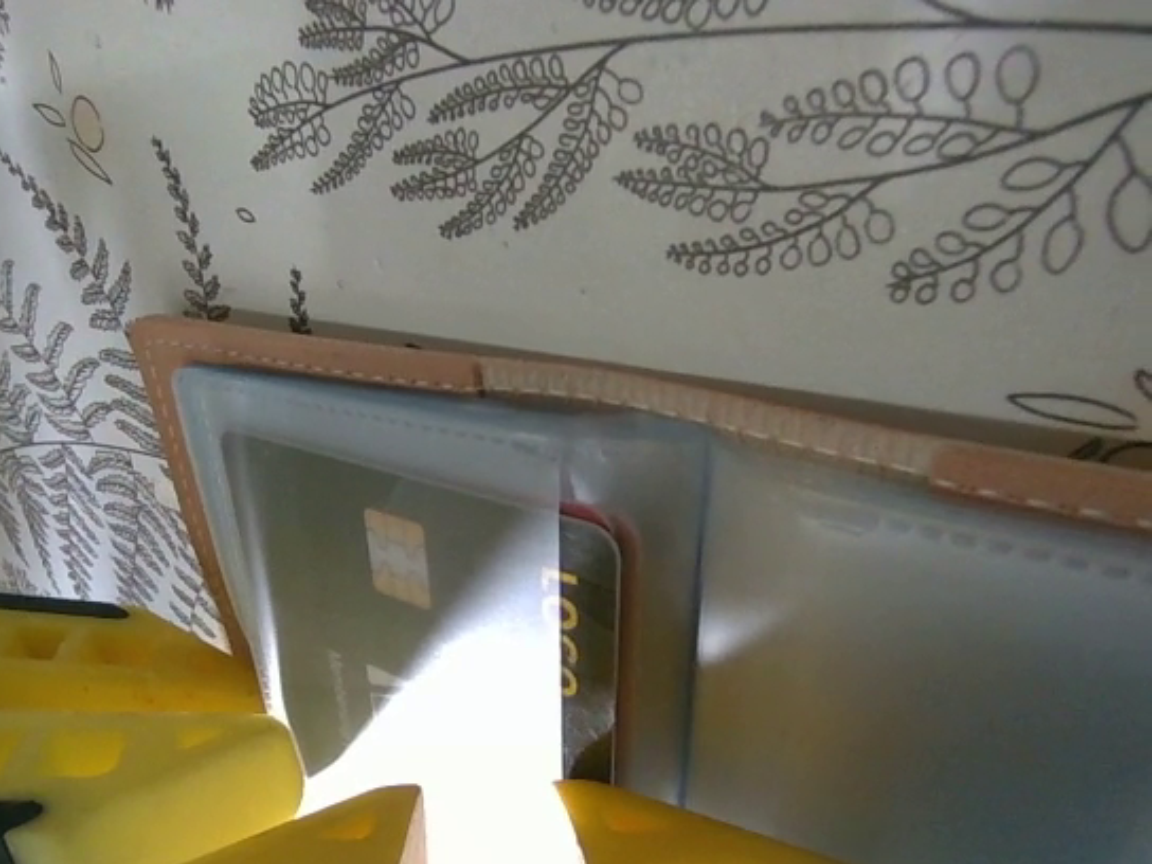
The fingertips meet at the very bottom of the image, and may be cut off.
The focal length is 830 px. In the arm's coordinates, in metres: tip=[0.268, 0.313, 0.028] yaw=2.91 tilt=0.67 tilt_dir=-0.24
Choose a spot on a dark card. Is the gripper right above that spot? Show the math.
Dark card: pixel (591, 615)
Spot straight below the gripper: (553, 760)
Offset right in the image ≈ 0.004 m
Offset up in the image ≈ 0.023 m
Image right, in the arm's axes = (cos(yaw), sin(yaw)) = (cos(2.91), sin(2.91)) = (-0.973, 0.230)
Image up, in the arm's axes = (-sin(yaw), cos(yaw)) = (-0.230, -0.973)
Move = offset right · image right + offset up · image up = 0.004 · (-0.973, 0.230) + 0.023 · (-0.230, -0.973) = (-0.009, -0.021) m
Target = tip + move = (0.268, 0.313) + (-0.009, -0.021) = (0.259, 0.292) m
Length of the move = √((-0.009)² + (-0.021)²) = 0.023 m
Lined up (within 0.02 m)? 0.023 ≥ 0.02, so no
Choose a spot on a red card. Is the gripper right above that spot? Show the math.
Red card: pixel (627, 555)
Spot straight below the gripper: (553, 760)
Offset right in the image ≈ 0.007 m
Offset up in the image ≈ 0.030 m
Image right, in the arm's axes = (cos(yaw), sin(yaw)) = (cos(2.91), sin(2.91)) = (-0.973, 0.230)
Image up, in the arm's axes = (-sin(yaw), cos(yaw)) = (-0.230, -0.973)
Move = offset right · image right + offset up · image up = 0.007 · (-0.973, 0.230) + 0.030 · (-0.230, -0.973) = (-0.014, -0.028) m
Target = tip + move = (0.268, 0.313) + (-0.014, -0.028) = (0.254, 0.285) m
Length of the move = √((-0.014)² + (-0.028)²) = 0.031 m
Lined up (within 0.02 m)? 0.031 ≥ 0.02, so no
